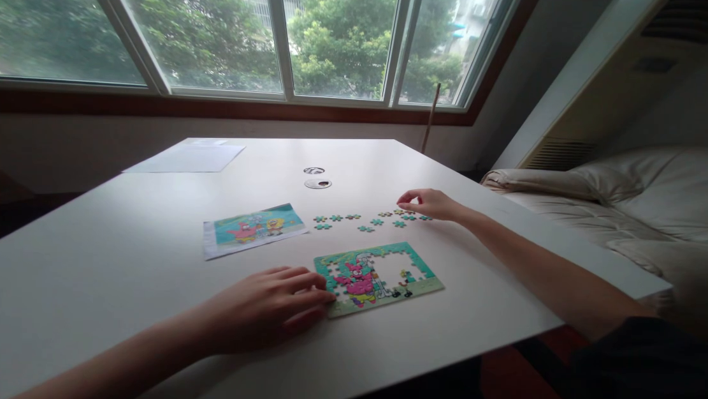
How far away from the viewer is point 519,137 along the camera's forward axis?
5.228 ft

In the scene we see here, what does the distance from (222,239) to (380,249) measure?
248 millimetres

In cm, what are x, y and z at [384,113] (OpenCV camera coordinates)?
(23.6, -87.4, 154.5)

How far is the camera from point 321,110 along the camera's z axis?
1382 mm

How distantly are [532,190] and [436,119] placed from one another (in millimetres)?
1031

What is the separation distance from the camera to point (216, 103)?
122.0 cm

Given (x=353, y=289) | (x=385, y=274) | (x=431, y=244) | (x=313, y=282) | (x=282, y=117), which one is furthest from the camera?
(x=282, y=117)

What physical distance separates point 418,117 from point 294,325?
1.865 m

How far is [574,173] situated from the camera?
1.373m

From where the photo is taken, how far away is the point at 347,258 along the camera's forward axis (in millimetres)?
278

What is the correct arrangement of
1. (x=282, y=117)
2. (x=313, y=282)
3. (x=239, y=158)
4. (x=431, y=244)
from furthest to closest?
(x=282, y=117) > (x=239, y=158) > (x=431, y=244) > (x=313, y=282)

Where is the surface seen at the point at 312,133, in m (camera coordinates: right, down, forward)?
(-0.309, -0.653, 1.506)

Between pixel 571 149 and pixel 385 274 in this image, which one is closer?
pixel 385 274

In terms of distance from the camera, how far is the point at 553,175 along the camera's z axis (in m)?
1.329

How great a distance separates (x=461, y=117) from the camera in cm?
176.6

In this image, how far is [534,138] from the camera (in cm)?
148.9

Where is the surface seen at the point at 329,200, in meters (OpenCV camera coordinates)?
(-0.161, 0.007, 1.288)

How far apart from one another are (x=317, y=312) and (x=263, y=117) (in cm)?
154.6

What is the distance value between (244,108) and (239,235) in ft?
4.407

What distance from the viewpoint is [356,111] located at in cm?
147.0

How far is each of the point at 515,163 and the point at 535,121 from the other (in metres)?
0.407

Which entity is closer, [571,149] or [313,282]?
[313,282]

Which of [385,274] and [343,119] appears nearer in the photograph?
[385,274]
